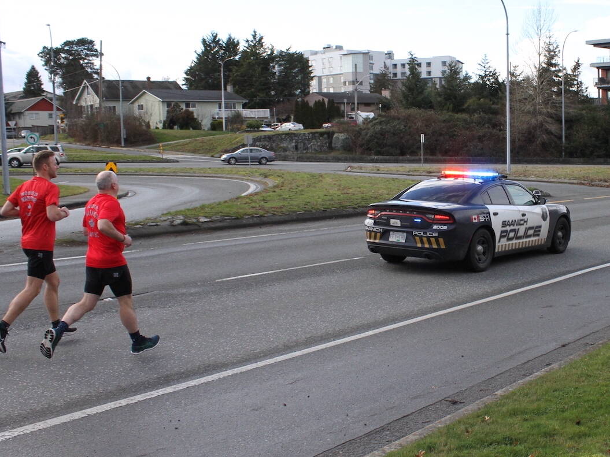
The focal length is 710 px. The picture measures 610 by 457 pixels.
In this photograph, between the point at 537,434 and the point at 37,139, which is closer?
the point at 537,434

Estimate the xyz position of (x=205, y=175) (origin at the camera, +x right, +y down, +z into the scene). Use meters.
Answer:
(-5.44, -2.88, 38.62)

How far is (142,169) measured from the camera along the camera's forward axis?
43.1 m

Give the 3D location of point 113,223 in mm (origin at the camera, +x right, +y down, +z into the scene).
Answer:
(-1725, -47, 6351)

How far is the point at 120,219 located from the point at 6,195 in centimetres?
1989

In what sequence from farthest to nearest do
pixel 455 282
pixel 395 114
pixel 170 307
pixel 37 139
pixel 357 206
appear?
pixel 395 114, pixel 37 139, pixel 357 206, pixel 455 282, pixel 170 307

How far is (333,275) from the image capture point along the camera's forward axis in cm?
1098

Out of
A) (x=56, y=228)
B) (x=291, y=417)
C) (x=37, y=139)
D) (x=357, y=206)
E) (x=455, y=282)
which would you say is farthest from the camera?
(x=37, y=139)

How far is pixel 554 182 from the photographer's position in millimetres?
36942

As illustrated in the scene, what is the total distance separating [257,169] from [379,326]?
1364 inches

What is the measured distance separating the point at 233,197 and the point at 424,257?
1405 cm

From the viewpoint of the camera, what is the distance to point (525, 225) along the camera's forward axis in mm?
12121

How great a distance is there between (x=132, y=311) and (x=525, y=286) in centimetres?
593

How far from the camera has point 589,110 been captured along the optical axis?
70805mm

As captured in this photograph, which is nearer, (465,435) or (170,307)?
(465,435)

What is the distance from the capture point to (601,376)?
5.53 metres

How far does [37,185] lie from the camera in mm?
6784

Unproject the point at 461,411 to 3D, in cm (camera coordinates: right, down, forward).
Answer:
(112, 131, 510)

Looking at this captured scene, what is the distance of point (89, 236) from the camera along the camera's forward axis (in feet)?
21.3

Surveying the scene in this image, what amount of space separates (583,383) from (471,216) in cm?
577

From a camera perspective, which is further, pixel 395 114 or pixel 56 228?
pixel 395 114

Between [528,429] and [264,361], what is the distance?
108 inches

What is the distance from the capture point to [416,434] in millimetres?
4675
